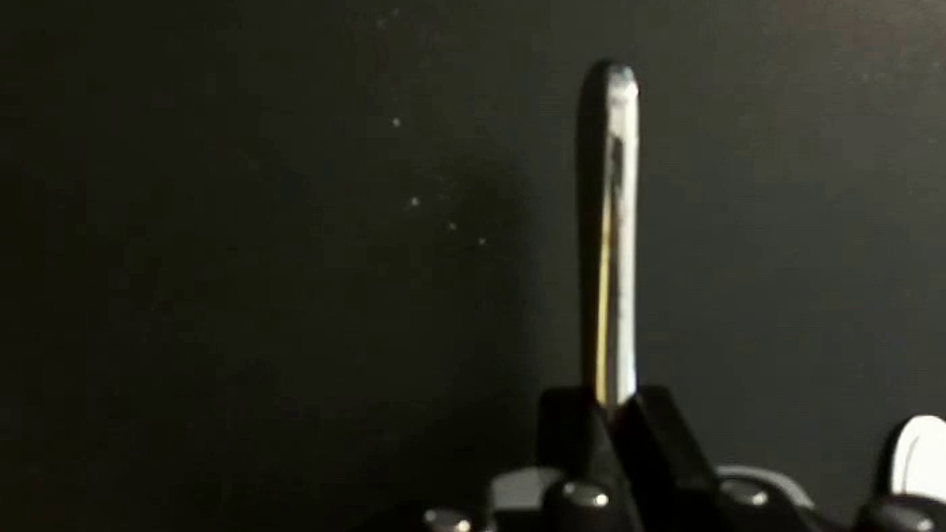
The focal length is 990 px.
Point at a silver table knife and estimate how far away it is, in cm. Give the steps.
Pixel: (620, 231)
Endpoints: (610, 409), (614, 66)
Size in pixels = √((614 - 610)² + (409 - 66)²) = 343 px
True size ≈ 5.9 cm
Depth = focal length × true size / size in pixels = 990 × 5.9 / 343 = 17.0 cm
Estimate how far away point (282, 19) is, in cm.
18.6
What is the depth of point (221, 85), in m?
0.183
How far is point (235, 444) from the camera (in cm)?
17.8
